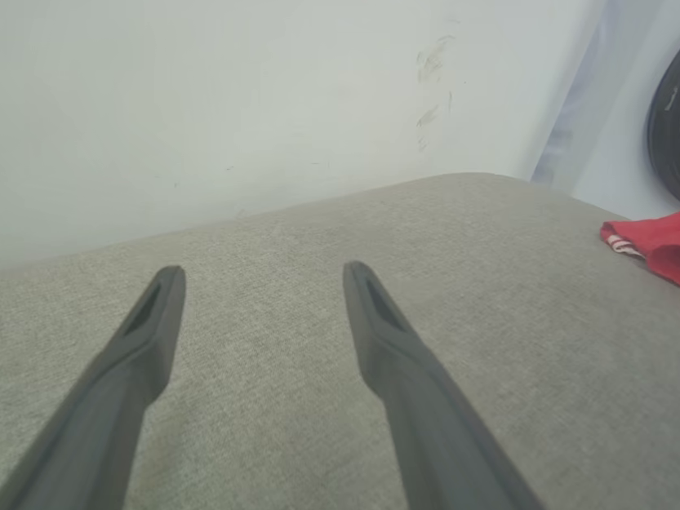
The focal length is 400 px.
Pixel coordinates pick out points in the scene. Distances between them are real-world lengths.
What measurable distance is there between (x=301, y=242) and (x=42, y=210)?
0.904 feet

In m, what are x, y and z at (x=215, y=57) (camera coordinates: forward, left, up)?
(0.408, 0.133, 0.213)

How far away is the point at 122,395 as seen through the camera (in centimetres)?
6.6

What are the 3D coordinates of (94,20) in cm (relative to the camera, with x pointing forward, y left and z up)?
(32.0, 21.7, 21.0)

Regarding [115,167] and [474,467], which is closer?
[474,467]

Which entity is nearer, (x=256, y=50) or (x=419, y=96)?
(x=256, y=50)

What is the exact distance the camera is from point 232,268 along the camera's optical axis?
0.821 feet

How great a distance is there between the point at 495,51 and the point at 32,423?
2.723 ft

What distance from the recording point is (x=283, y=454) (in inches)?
5.82

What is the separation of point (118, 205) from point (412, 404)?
42.8 cm

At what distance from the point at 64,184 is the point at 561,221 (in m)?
0.481

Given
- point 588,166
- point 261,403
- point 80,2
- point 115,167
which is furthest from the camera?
point 588,166

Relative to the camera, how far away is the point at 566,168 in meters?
1.102

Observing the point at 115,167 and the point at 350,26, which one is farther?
the point at 350,26

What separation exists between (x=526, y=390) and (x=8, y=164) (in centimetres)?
43.1

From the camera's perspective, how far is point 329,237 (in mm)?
305

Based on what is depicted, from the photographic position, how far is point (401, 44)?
0.579 meters

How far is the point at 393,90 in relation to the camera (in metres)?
0.610

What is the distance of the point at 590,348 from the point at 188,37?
0.421m

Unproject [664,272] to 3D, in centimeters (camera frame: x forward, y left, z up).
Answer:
(32.9, -24.4, -1.3)

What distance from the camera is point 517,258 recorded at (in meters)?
0.314

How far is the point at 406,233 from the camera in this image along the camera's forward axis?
32.5 cm

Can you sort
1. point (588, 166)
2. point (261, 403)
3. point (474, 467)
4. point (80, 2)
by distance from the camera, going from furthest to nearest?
1. point (588, 166)
2. point (80, 2)
3. point (261, 403)
4. point (474, 467)
